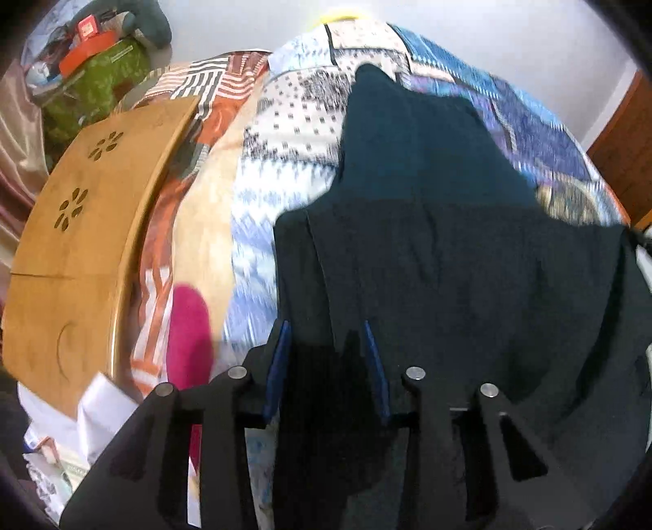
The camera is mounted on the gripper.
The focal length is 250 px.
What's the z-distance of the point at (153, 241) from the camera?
About 24.3 cm.

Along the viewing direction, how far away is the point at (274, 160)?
About 23.3 cm.

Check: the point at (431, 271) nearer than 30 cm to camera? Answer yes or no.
Yes.

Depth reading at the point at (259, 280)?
About 16.7 cm.

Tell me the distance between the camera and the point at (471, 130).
About 25.1 cm.

